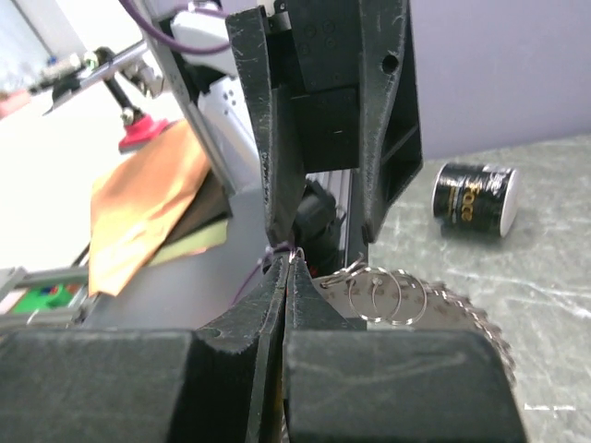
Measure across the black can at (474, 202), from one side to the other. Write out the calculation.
Physical size: about 9.8 cm
Edges: (470, 230), (480, 165)
Size in the image = sqrt((480 - 470)^2 + (230 - 165)^2) = 66 px
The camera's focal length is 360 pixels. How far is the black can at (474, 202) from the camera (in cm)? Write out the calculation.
Distance from the camera = focal length * physical size / size in the image = 360 * 9.8 / 66 = 53.5 cm
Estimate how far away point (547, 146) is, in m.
0.69
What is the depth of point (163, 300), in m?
0.67
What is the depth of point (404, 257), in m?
0.58
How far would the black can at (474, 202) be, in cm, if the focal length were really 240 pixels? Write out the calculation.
Distance from the camera = focal length * physical size / size in the image = 240 * 9.8 / 66 = 35.6 cm
